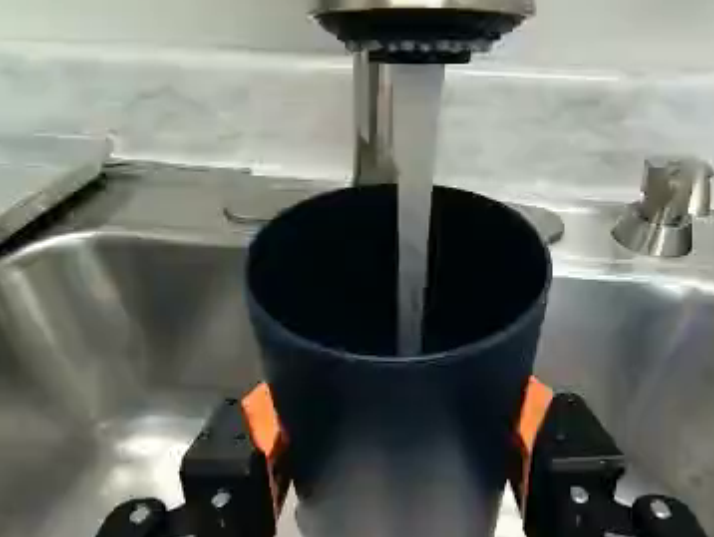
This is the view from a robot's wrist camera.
What's the straight distance from pixel (88, 62) over to the stainless-steel sink at (695, 392)? Measure in cm. Reply in plain English.
Answer:
They're about 55.0 centimeters apart.
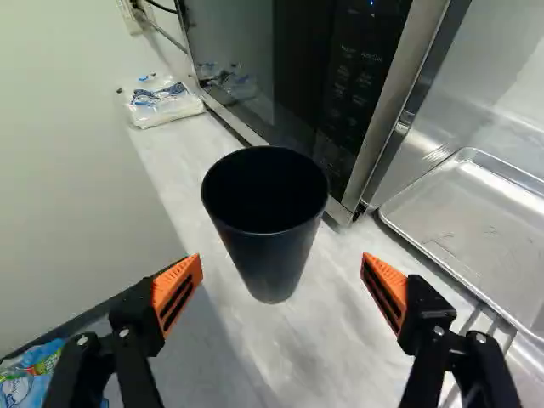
What's the straight distance from the microwave at (340, 94) over to the plastic packet at (161, 101)? Measure in cm. Reply in plain English.
Answer:
They're about 50.4 centimeters apart.
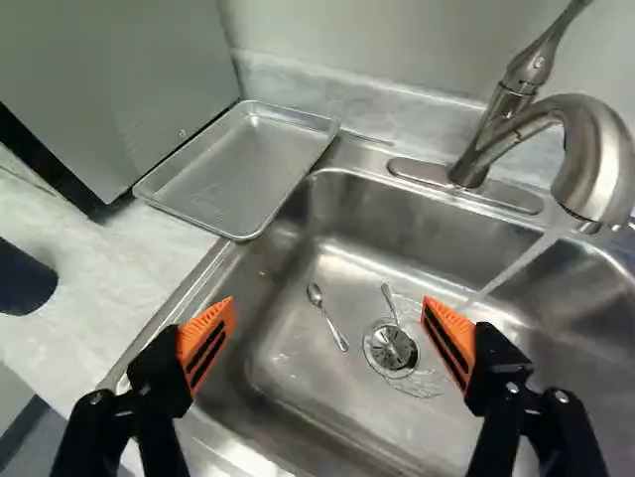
What's the straight distance from the sink at (298, 383) over to the shallow metal tray at (239, 172)? Measure in cm. Reply in plain English.
Answer:
They're about 40.0 centimeters apart.
